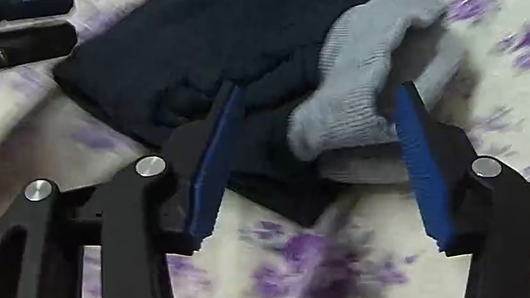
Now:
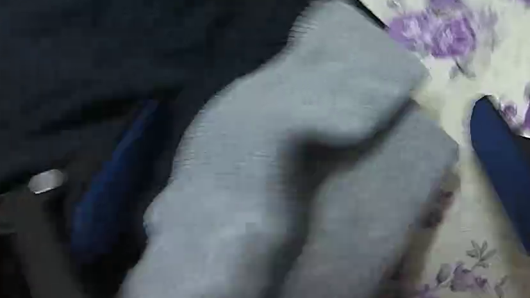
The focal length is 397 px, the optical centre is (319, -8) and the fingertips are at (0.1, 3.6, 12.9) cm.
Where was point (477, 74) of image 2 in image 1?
[488, 24]
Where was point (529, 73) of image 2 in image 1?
[524, 17]
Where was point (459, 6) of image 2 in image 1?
out of view
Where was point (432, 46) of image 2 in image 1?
[458, 15]
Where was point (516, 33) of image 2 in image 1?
[514, 0]
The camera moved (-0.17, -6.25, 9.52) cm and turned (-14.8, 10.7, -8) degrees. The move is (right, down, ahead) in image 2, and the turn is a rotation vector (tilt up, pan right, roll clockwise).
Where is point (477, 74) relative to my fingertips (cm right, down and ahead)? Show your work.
In image 1: (488, 24)
Lens distortion: noticeable, but triangulation still works here
Without the rotation = (488, 24) rotated by (14.8, -10.7, 8) degrees = (408, -61)
Parallax in y = -61 - 74 = -135 px
Pixels from centre = -61 - (-8) = -53 px
Depth = (focal length · move down - pixels from centre · move ahead) / parallax = (397 · (-6.25) - (-53) · 9.52) / (-135) = (-2481.25 - (-504.56)) / (-135) = -1976.69 / (-135) = 14.6 cm
Right of the camera ≈ 6.3 cm
Down from the camera ≈ 3.3 cm
From the fingertips = (right, down, depth) - fingertips = (6.3, 3.3, 14.6) - (0.1, 3.6, 12.9) = (6.2, -0.3, 1.7) cm
Between the fingers? no
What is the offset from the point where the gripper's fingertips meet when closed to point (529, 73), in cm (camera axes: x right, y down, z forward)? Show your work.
In image 1: (524, 17)
Lens distortion: noticeable, but triangulation still works here
Without the rotation = (524, 17) rotated by (14.8, -10.7, 8) degrees = (441, -63)
Parallax in y = -63 - 73 = -136 px
Pixels from centre = -63 - (-8) = -55 px
Depth = (focal length · move down - pixels from centre · move ahead) / parallax = (397 · (-6.25) - (-55) · 9.52) / (-136) = (-2481.25 - (-523.6)) / (-136) = -1957.65 / (-136) = 14.4 cm
Right of the camera ≈ 8.6 cm
Down from the camera ≈ 3.3 cm
From the fingertips = (right, down, depth) - fingertips = (8.6, 3.3, 14.4) - (0.1, 3.6, 12.9) = (8.5, -0.3, 1.5) cm
Between the fingers? no
